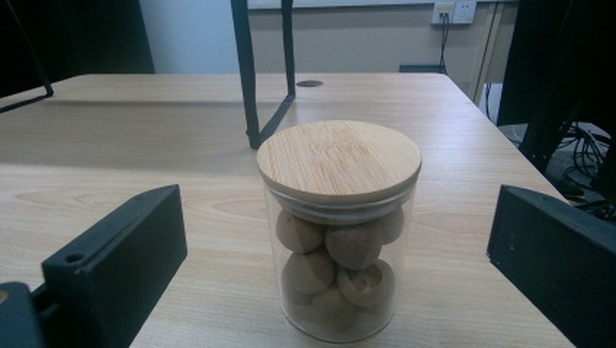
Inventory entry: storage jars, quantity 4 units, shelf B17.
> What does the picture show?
A clear jar with a wooden lid, holding round brown objects, stands on a light wood-look table between two dark gripper fingers.
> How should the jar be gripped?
Gently, by its sides, keeping upright
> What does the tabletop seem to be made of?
Wood or wood laminate
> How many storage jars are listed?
The entry lists 4 units.
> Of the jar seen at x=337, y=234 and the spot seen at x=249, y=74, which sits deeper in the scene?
the spot seen at x=249, y=74
